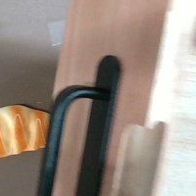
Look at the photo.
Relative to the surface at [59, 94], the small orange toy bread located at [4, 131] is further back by 21.3 centimeters.
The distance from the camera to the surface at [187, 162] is 34.6 centimeters.
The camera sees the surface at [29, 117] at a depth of 46.3 centimeters.
